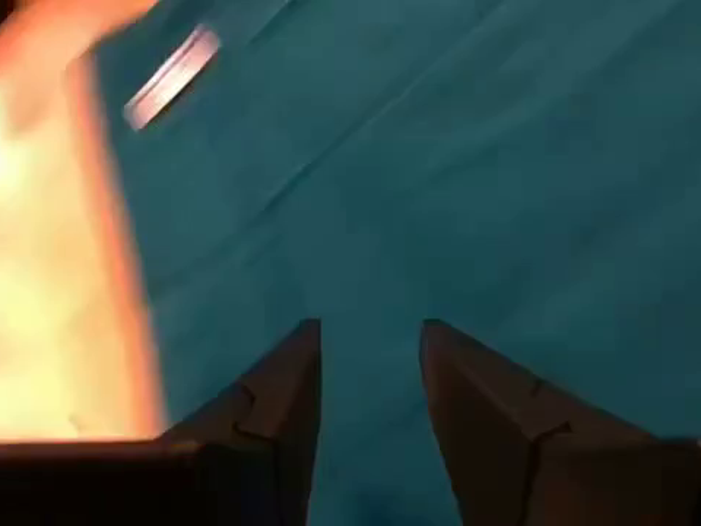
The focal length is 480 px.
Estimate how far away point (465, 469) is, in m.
0.08
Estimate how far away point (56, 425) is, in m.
0.26
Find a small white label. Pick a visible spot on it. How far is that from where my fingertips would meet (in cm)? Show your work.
Where the fingertips would meet: pixel (378, 341), depth ~ 10.9 cm
Small white label: pixel (186, 60), depth ~ 32.4 cm
Forward = object depth - fingertip depth = 32.4 - 10.9 = 21.5 cm
Right of the fingertips ~ -11.1 cm
Down from the fingertips ~ -15.6 cm
Total distance = sqrt(forward**2 + right**2 + down**2) = sqrt(21.5**2 + (-11.1)**2 + (-15.6)**2) = 28.8 cm
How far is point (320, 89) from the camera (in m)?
0.26
